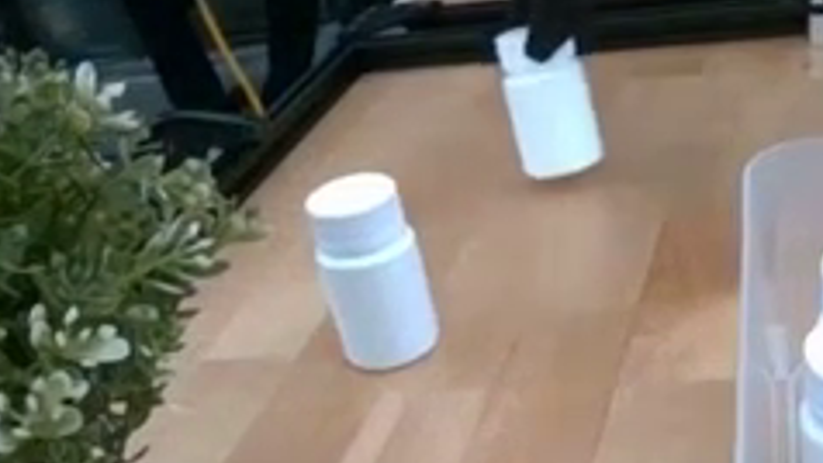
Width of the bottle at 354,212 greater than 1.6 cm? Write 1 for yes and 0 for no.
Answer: 1
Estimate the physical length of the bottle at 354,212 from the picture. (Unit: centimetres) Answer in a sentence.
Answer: The estimated length of the bottle at 354,212 is 7.9 cm.
